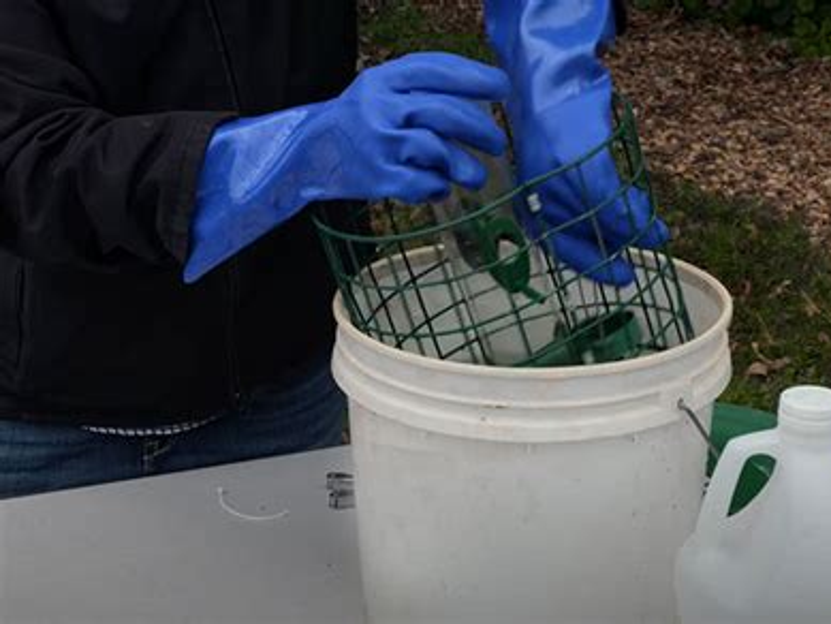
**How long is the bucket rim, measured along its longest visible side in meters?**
0.29 metres

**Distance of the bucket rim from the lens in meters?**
1.64 metres

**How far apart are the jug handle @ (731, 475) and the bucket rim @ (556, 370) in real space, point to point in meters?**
0.15 metres

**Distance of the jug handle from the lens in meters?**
1.65 metres

